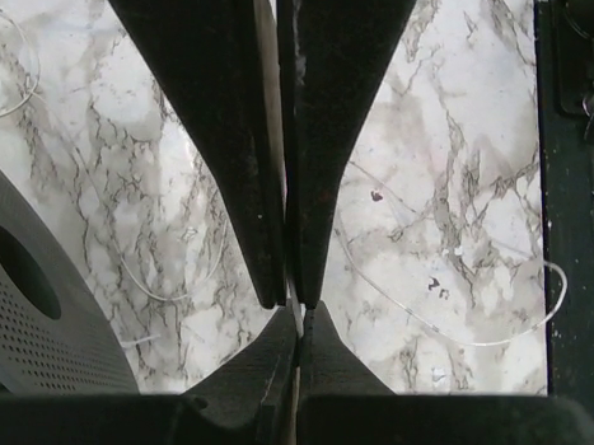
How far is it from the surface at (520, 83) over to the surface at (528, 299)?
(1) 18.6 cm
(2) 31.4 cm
(1) 18.6 cm

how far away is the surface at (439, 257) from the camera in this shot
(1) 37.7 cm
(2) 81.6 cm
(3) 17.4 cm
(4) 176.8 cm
(1) 37.7 cm

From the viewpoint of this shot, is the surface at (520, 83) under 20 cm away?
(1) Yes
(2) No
(2) No

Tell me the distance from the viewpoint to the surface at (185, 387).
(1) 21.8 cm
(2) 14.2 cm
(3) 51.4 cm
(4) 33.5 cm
(4) 33.5 cm

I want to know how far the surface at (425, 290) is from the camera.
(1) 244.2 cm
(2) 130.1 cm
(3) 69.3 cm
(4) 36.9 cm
(4) 36.9 cm

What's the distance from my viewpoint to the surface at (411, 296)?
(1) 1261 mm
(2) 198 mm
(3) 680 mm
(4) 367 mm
(4) 367 mm

